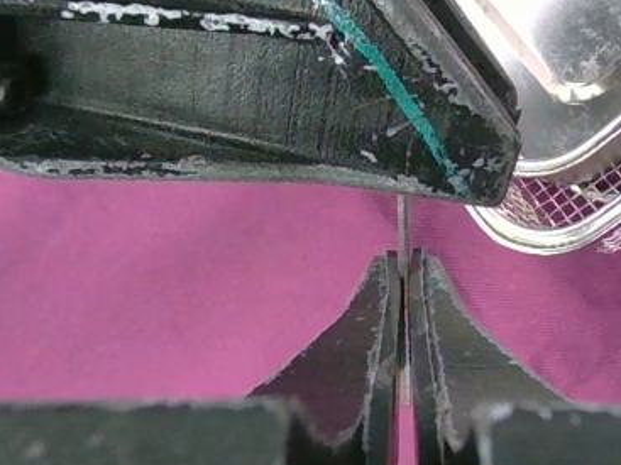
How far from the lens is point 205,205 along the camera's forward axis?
351 millimetres

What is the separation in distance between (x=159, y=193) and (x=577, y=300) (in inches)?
8.24

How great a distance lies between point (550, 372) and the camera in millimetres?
250

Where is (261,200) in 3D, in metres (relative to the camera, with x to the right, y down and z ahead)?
(-0.021, -0.015, 0.334)

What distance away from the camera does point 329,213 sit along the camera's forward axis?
0.313 metres

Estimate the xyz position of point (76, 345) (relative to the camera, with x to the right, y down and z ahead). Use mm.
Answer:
(-111, 54, 379)

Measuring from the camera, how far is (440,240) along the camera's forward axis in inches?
11.11

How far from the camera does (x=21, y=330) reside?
1.320ft

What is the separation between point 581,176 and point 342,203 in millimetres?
121

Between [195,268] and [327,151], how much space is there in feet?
0.807

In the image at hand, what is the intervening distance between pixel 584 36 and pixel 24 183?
12.17 inches

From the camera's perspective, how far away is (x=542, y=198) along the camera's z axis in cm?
21.5

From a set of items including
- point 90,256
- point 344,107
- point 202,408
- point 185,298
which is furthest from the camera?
point 90,256

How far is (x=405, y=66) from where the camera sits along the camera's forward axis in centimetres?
10.0

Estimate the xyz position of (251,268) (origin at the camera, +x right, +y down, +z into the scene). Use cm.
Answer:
(-2.5, 1.5, 33.0)

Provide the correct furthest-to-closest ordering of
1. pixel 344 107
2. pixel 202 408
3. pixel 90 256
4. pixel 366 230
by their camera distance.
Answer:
pixel 90 256, pixel 366 230, pixel 344 107, pixel 202 408

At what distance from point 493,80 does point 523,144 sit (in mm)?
168

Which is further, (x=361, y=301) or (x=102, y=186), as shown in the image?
(x=102, y=186)

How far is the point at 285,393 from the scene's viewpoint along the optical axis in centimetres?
8.1

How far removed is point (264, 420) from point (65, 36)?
0.087 metres

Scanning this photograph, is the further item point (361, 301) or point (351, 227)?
point (351, 227)

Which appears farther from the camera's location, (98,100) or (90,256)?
(90,256)

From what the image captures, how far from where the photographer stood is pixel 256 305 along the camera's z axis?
1.065 ft
